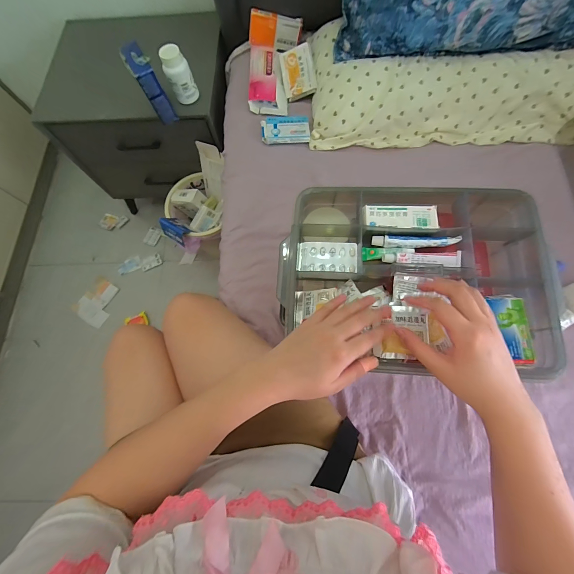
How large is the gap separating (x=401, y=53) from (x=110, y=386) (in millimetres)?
883

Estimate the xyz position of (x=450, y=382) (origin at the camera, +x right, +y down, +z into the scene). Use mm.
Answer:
(173, 100, 292)

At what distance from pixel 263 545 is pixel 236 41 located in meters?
0.990

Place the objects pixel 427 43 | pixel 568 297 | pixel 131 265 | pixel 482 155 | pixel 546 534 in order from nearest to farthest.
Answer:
pixel 546 534, pixel 568 297, pixel 427 43, pixel 482 155, pixel 131 265

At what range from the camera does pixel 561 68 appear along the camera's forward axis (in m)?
0.575

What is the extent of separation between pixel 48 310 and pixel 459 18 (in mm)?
1398

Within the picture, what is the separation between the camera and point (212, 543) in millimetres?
208

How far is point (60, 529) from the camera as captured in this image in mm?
238

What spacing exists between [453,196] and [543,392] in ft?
1.306

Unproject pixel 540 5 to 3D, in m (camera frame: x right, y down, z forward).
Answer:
(0.472, -0.526, 0.517)

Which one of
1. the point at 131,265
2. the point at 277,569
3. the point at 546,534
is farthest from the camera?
the point at 131,265

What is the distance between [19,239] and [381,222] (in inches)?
48.84

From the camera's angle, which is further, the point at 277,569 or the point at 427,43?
the point at 427,43

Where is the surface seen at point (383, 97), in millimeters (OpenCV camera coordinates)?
(211, -416, 610)

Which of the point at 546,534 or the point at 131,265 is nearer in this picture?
the point at 546,534

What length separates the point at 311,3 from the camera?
2.127 feet

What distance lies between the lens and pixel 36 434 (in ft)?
2.989

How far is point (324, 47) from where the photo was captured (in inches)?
25.26

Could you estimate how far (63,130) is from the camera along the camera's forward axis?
70.6cm

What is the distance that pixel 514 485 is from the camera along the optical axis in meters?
0.271

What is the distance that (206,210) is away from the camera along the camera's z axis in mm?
844

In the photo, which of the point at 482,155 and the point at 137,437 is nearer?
the point at 137,437

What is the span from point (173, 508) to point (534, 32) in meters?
0.961
